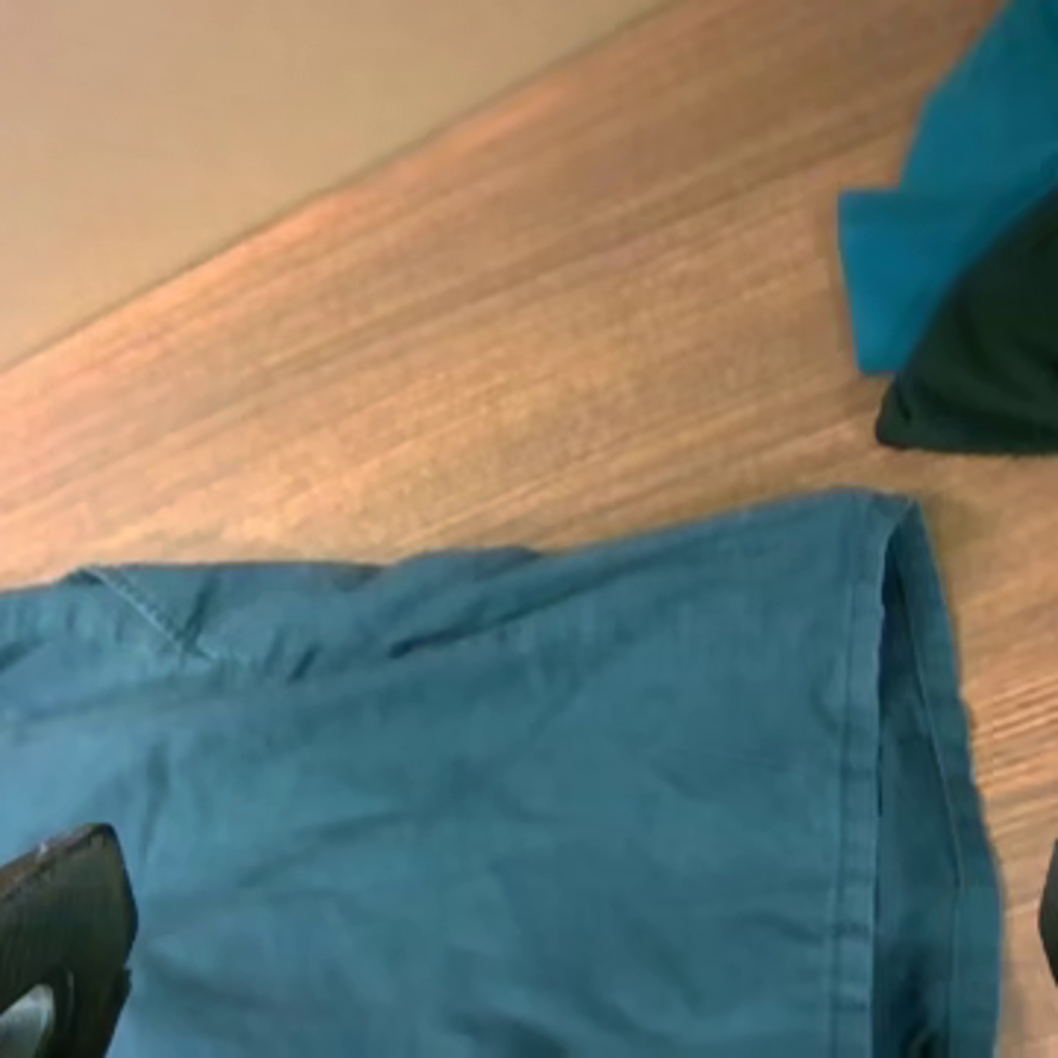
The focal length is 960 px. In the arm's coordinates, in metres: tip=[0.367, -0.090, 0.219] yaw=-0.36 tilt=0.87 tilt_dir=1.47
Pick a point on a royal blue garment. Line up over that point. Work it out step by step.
Royal blue garment: at (536, 803)
Going straight down, the gripper lands at: (811, 911)
Offset right in the image ≈ -0.090 m
Offset up in the image ≈ 0.034 m
Image right, in the arm's axes = (cos(yaw), sin(yaw)) = (cos(-0.36), sin(-0.36)) = (0.936, -0.352)
Image up, in the arm's axes = (-sin(yaw), cos(yaw)) = (0.352, 0.936)
Move = offset right × image right + offset up × image up = -0.090 × (0.936, -0.352) + 0.034 × (0.352, 0.936) = (-0.072, 0.064) m
New position = tip + move = (0.367, -0.090) + (-0.072, 0.064) = (0.295, -0.026) m
Distance to move = √((-0.072)² + 0.064²) = 0.096 m
Lined up to begin with (within 0.02 m)? 0.096 ≥ 0.02, so no
